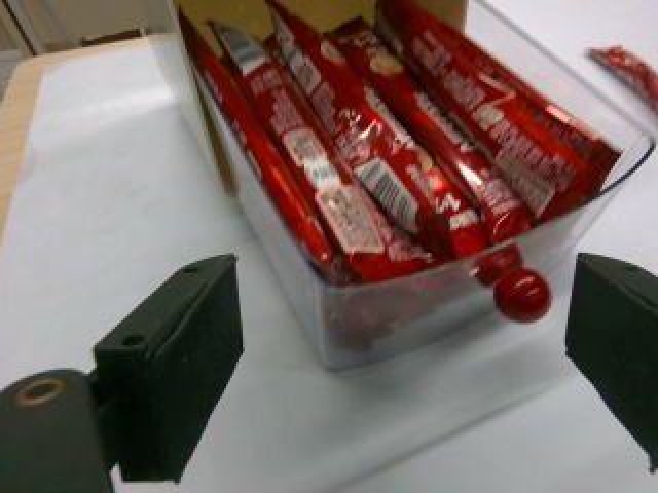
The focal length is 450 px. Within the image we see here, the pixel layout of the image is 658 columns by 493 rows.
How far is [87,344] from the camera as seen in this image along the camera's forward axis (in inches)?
6.91

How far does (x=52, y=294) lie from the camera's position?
0.20m

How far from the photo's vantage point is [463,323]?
158 millimetres

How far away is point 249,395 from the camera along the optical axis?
0.15 meters

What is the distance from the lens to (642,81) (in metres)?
0.27

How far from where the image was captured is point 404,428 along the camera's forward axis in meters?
0.14

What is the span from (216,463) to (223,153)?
11.4cm

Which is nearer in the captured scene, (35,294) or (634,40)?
(35,294)

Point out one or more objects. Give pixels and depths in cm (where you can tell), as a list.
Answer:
- clear plastic tray (428, 298)
- small red knob (523, 296): 13.1 cm

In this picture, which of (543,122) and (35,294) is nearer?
(543,122)

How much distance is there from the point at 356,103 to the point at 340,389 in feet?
0.33

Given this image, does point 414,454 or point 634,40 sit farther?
point 634,40

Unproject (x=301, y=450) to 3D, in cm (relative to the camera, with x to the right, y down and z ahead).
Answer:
(-0.8, 6.3, 13.9)

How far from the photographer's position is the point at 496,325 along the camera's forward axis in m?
0.16

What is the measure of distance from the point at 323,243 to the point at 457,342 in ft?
0.23

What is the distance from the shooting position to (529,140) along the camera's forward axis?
0.14 metres

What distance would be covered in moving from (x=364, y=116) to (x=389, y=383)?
9.4 cm

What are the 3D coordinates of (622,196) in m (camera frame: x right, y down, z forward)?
(0.144, -0.025, 0.206)
